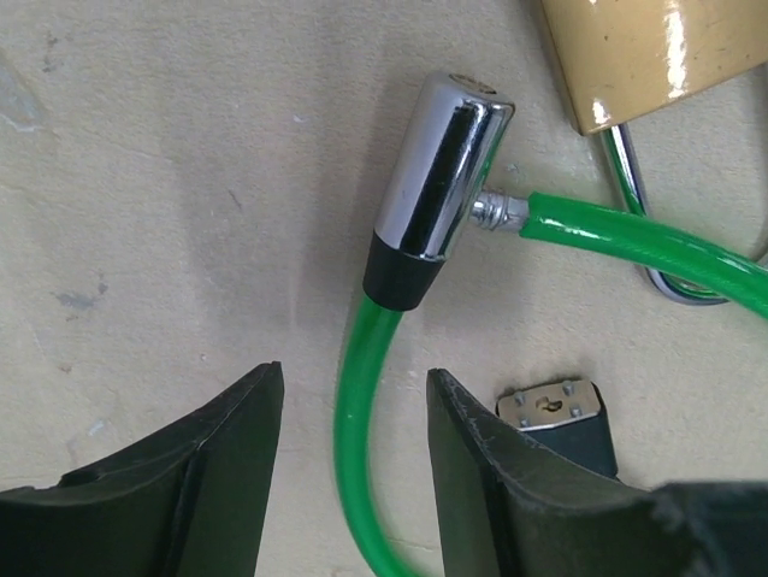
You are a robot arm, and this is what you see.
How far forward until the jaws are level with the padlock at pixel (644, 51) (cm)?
3.3 cm
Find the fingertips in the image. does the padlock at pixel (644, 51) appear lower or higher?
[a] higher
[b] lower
a
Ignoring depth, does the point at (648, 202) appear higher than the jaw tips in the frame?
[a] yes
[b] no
a
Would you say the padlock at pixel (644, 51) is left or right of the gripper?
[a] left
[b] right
b
